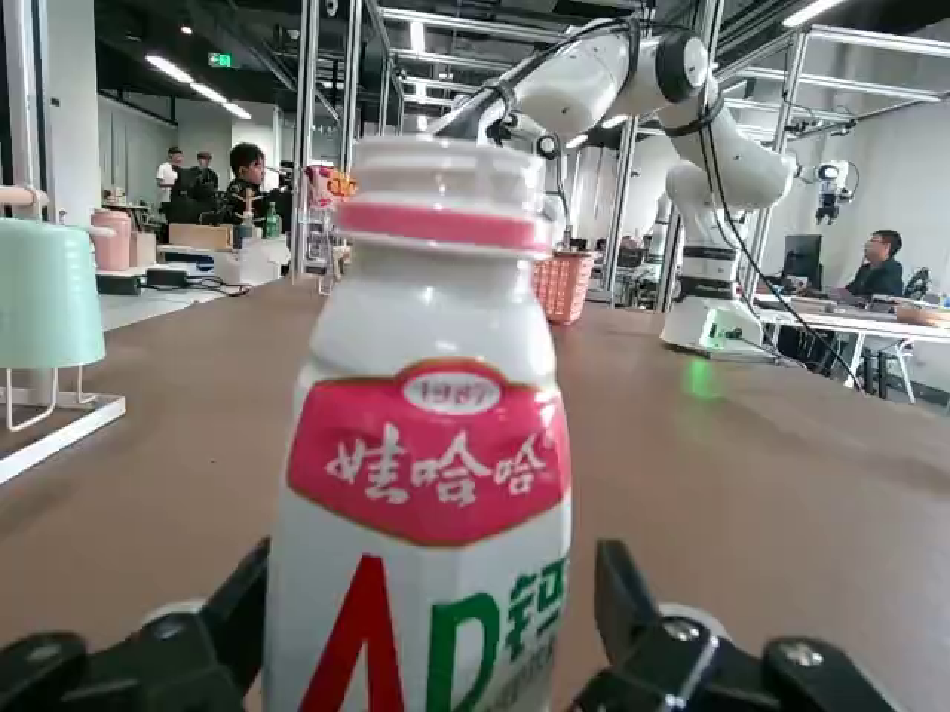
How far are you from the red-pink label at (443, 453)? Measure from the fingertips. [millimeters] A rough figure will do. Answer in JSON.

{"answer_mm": 73}

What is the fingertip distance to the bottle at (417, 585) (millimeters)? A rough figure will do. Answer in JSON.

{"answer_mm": 63}

